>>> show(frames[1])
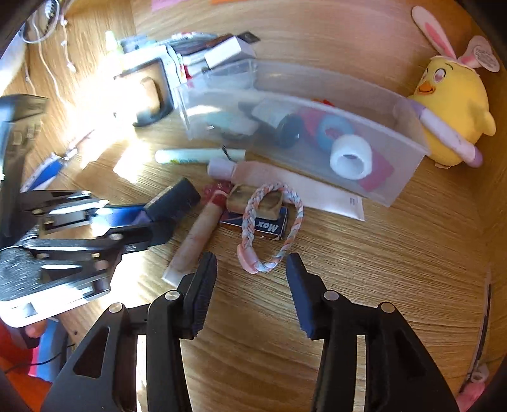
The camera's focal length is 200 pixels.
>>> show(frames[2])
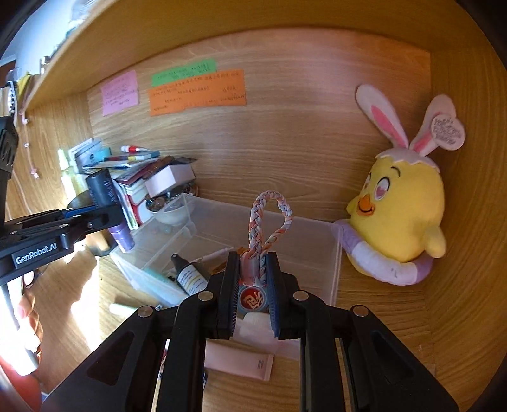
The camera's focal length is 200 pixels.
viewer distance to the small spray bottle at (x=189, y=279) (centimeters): 21.2
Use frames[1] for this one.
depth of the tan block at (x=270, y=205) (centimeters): 14.3
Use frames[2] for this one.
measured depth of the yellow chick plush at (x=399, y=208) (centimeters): 16.8
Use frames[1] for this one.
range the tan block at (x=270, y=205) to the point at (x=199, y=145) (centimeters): 14.1
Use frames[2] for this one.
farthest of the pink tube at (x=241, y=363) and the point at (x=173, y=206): point at (x=173, y=206)
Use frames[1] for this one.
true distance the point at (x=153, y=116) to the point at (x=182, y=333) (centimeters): 33.2
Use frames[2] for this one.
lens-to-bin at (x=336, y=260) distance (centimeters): 19.0
